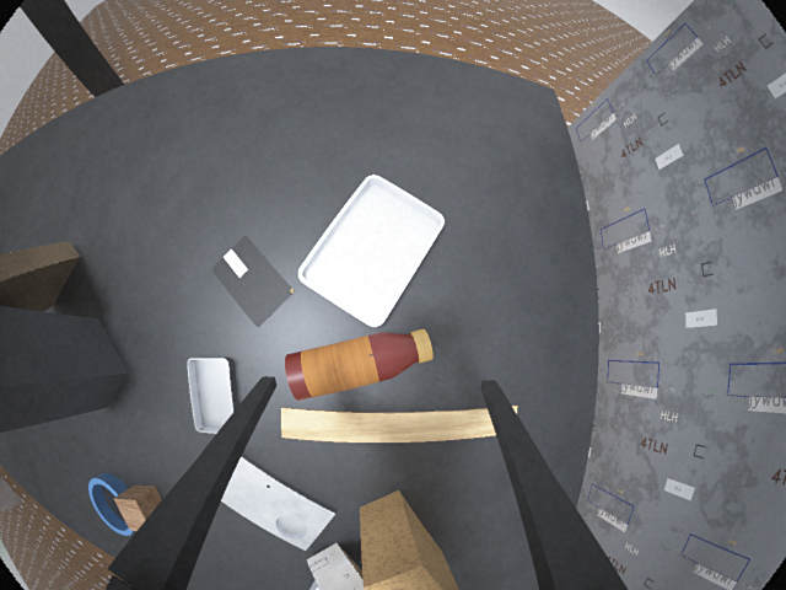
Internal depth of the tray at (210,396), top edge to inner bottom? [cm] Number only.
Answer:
1.3
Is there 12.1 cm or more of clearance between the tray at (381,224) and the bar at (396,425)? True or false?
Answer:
False.
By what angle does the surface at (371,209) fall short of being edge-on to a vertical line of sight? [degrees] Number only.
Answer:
90
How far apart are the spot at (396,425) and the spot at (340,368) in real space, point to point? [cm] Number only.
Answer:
9.2
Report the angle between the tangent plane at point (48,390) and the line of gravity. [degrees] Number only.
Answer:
0
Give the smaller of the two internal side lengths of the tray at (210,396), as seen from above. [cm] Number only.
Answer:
4.7
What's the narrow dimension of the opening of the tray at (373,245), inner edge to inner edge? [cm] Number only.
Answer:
8.8
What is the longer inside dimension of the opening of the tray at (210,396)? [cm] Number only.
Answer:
7.5
